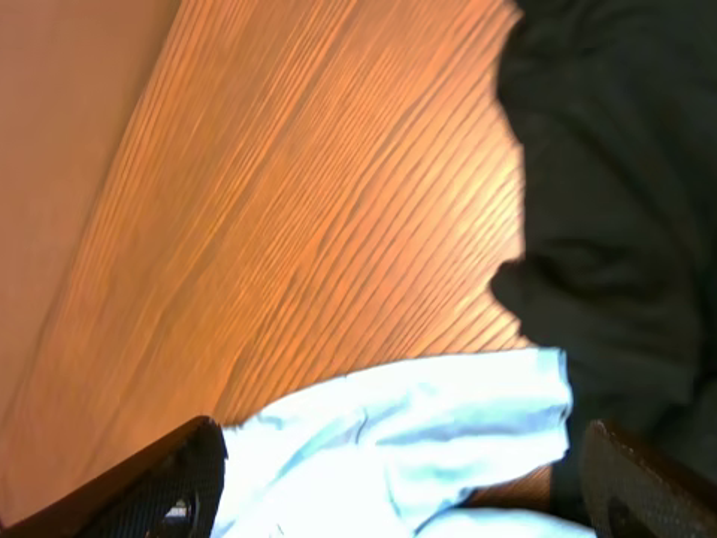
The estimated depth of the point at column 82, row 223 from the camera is 22.6 in.
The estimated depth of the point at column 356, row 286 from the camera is 15.1 in.
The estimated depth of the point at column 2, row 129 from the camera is 17.3 in.
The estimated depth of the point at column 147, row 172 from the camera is 19.8 in.
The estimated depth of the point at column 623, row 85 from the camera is 10.1 in.
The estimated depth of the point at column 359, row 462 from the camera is 15.7 in.
